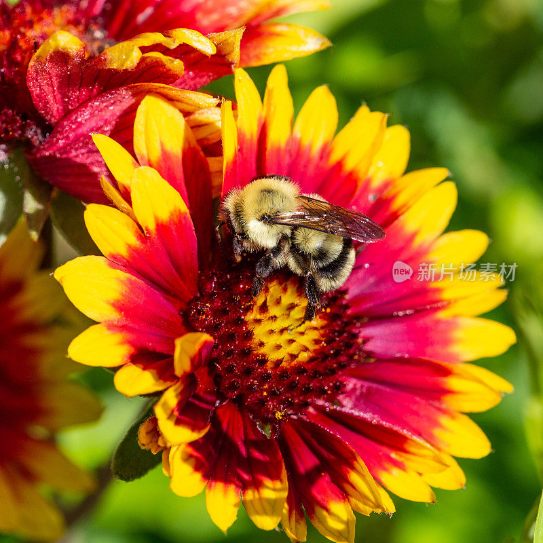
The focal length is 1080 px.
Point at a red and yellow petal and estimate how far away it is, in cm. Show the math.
Pixel: (113, 298)
Edges: (57, 268), (183, 328)
Size in pixels = sqrt((183 - 57)^2 + (328 - 268)^2) = 140 px
Actual size: about 1.3 cm
Distance = focal length * actual size / size in pixels = 1080 * 1.3 / 140 = 10.0 cm
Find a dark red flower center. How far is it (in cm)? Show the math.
Pixel: (273, 341)
Edges: (197, 299), (340, 382)
Size in pixels = sqrt((340 - 197)^2 + (382 - 299)^2) = 165 px
Actual size: about 1.8 cm
Distance = focal length * actual size / size in pixels = 1080 * 1.8 / 165 = 11.8 cm
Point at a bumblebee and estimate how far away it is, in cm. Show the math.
Pixel: (294, 233)
Edges: (222, 203), (354, 259)
Size in pixels = sqrt((354 - 222)^2 + (259 - 203)^2) = 143 px
Actual size: about 1.5 cm
Distance = focal length * actual size / size in pixels = 1080 * 1.5 / 143 = 11.3 cm
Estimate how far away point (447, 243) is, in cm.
12.4
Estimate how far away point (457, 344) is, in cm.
12.1
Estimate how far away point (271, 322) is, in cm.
11.7
